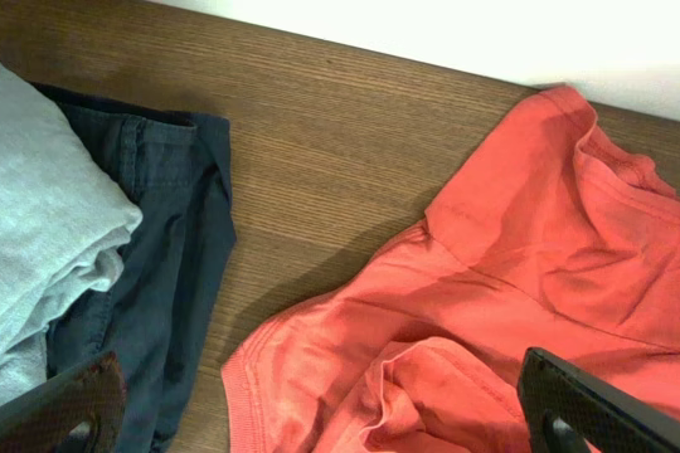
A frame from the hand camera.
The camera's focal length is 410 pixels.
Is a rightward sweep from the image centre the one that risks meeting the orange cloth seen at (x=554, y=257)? Yes.
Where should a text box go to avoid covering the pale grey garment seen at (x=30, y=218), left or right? Right.
